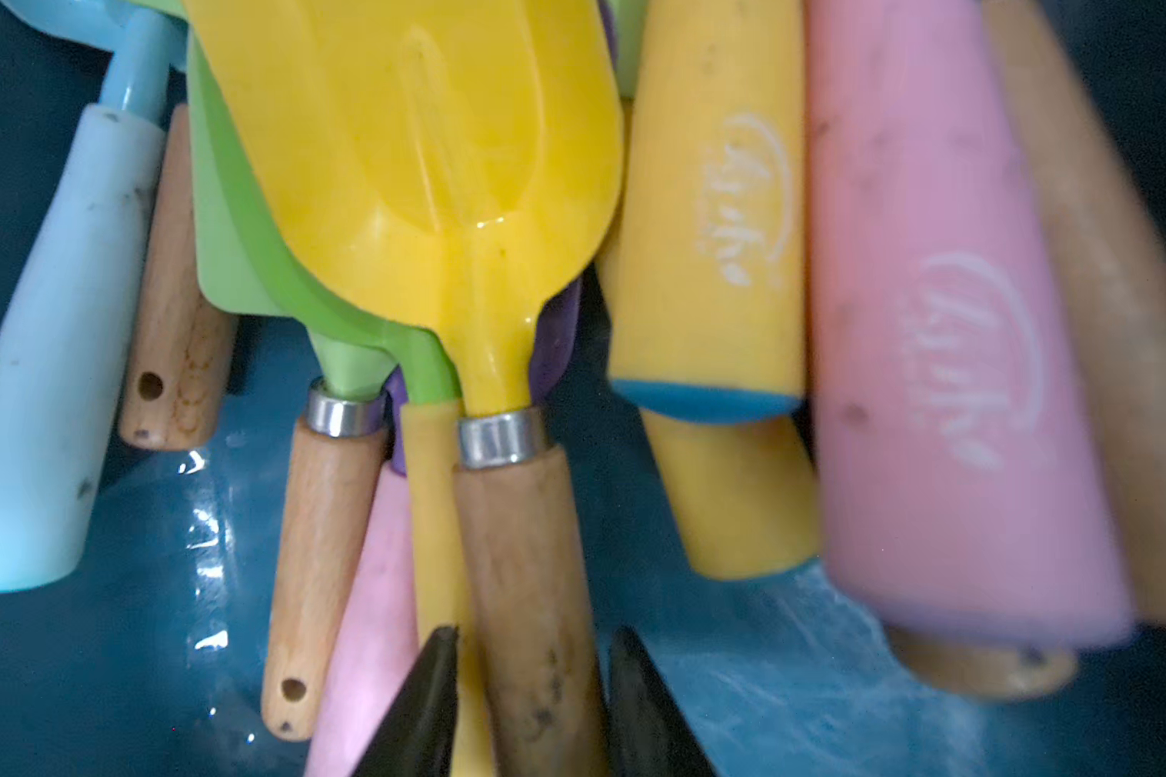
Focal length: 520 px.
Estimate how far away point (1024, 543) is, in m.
0.050
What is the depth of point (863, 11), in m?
0.066
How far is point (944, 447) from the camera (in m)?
0.053
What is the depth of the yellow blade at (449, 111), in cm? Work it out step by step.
Actual size ≈ 6.4 cm
Edge pixels: (250, 159), (609, 73)
Size in the image = sqrt((609 - 250)^2 + (159 - 73)^2) = 369 px
Depth = focal length * actual size / size in the image = 520 * 6.4 / 369 = 9.0 cm
